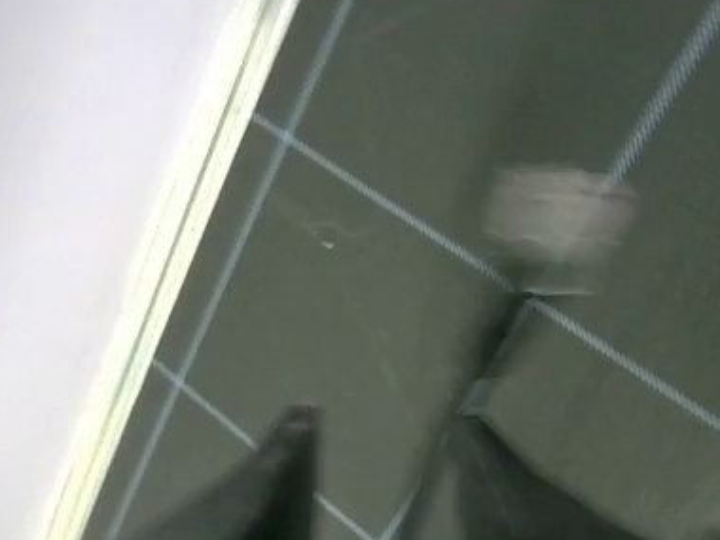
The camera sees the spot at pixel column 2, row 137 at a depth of 250 mm.
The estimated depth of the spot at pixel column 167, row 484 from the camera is 311 mm.
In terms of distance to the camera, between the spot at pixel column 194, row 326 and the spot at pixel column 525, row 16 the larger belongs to the spot at pixel column 194, row 326.
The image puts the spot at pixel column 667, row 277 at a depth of 211 mm.
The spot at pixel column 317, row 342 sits 270 mm from the camera.
